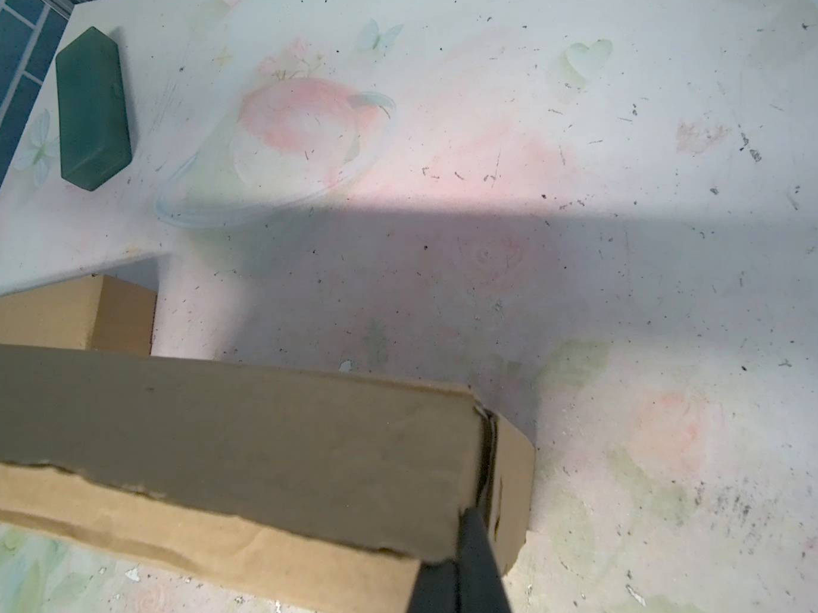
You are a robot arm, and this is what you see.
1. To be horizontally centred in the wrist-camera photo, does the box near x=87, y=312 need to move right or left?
Right
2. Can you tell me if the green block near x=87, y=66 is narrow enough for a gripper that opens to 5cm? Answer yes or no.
No
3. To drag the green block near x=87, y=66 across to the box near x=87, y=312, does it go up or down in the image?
Down
